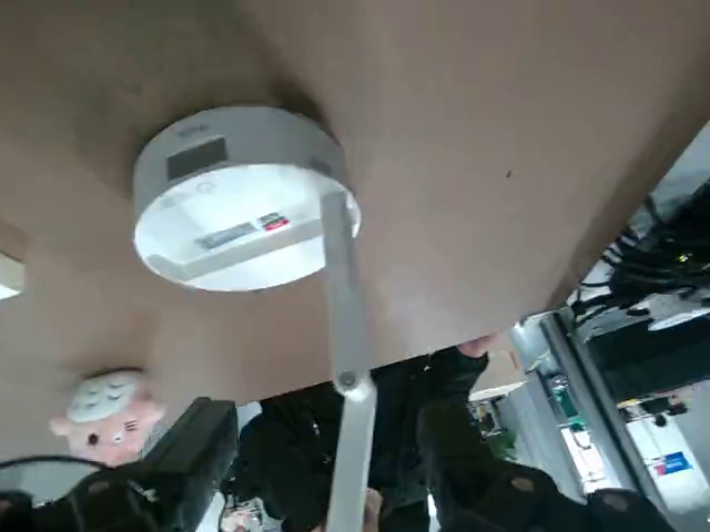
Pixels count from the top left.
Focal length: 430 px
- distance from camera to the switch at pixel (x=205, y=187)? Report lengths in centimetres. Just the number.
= 18
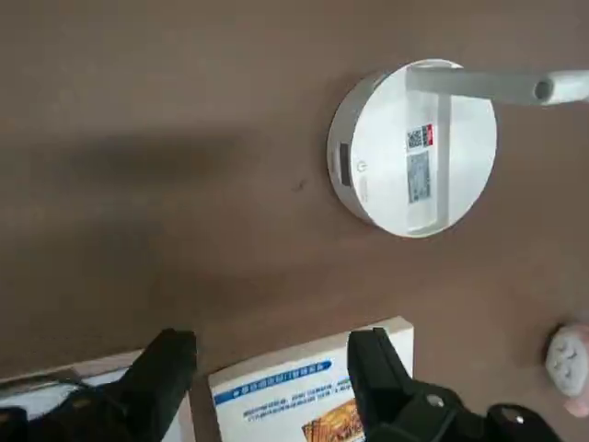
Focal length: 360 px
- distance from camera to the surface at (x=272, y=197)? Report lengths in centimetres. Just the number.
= 25
